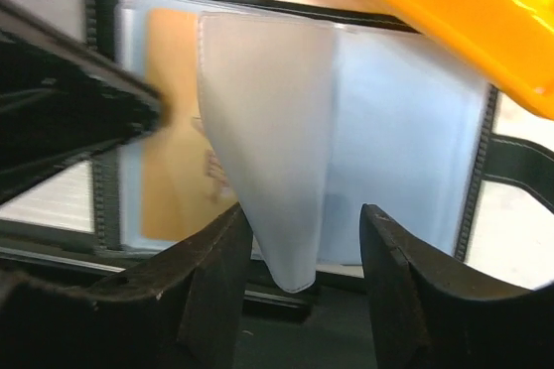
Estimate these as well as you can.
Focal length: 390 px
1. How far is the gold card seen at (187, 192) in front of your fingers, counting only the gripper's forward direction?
0.6 cm from the fingertips.
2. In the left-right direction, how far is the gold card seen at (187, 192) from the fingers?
About 4.6 cm left.
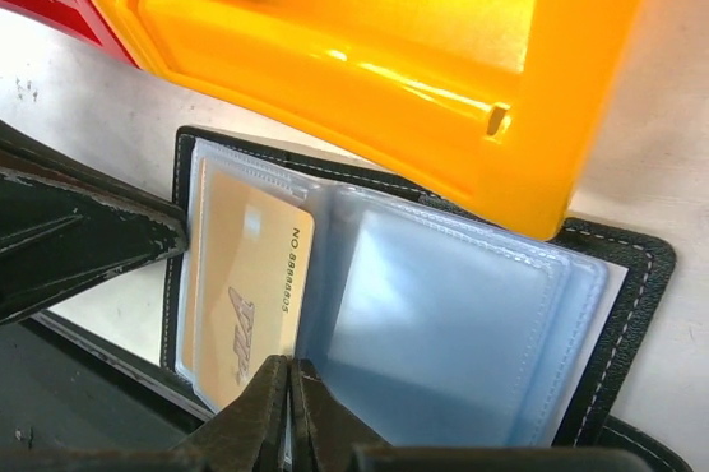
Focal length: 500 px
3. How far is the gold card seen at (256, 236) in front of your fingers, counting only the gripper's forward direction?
3.6 cm from the fingertips.
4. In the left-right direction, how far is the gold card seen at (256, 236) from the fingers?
About 1.0 cm left.
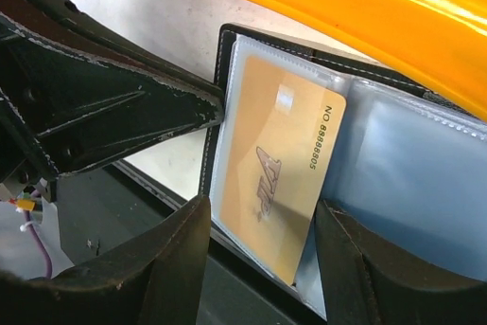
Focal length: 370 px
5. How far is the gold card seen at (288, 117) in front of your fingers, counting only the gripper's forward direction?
2.6 cm from the fingertips.
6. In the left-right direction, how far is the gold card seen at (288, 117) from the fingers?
About 1.1 cm right.
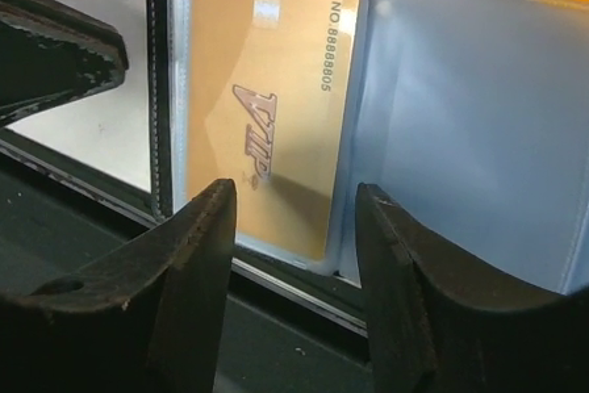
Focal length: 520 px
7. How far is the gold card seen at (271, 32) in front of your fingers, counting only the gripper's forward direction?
3.7 cm from the fingertips.
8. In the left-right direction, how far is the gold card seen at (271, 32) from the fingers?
About 0.7 cm left.
